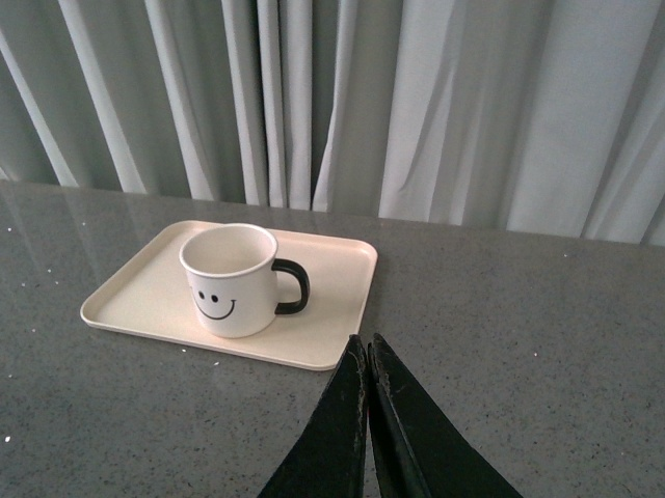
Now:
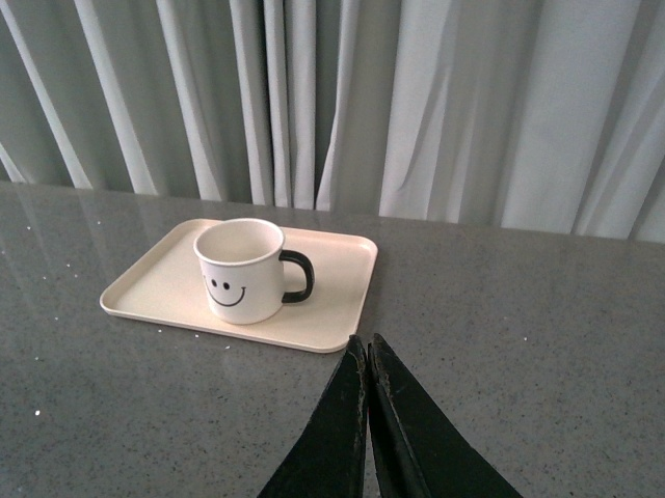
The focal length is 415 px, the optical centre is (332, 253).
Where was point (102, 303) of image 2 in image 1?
[82, 314]
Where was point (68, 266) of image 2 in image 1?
[49, 271]
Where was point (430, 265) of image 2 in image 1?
[433, 271]
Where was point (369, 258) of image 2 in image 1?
[368, 265]
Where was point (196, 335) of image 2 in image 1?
[183, 350]
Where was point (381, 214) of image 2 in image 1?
[381, 215]
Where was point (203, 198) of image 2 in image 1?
[194, 197]
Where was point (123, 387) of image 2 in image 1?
[102, 409]
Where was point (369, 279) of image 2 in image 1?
[368, 287]
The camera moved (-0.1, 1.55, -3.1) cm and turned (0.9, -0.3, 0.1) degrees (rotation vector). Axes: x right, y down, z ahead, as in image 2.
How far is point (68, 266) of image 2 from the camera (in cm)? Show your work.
Match in image 1: (49, 271)
Lens distortion: small
Without the rotation = (49, 271) rotated by (-0.9, 0.3, -0.1) degrees = (52, 278)
Shift in x = 52 - 68 = -16 px
Pixels from centre = 52 - 332 = -280 px
Depth = (focal length × move right - pixels from centre × move ahead) / shift = (415 × (-0.1) - (-280) × (-3.1)) / (-16) = (-41.5 - 868) / (-16) = -909.5 / (-16) = 56.8 cm
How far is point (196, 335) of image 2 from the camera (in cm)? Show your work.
Match in image 1: (183, 350)
Lens distortion: small
Without the rotation = (183, 350) rotated by (-0.9, 0.3, -0.1) degrees = (185, 357)
Shift in y = 357 - 335 = 22 px
Pixels from centre = 357 - 253 = 104 px
Depth = (focal length × move down - pixels from centre × move ahead) / shift = (415 × 1.55 - 104 × (-3.1)) / 22 = (643.25 - (-322.4)) / 22 = 965.65 / 22 = 43.9 cm
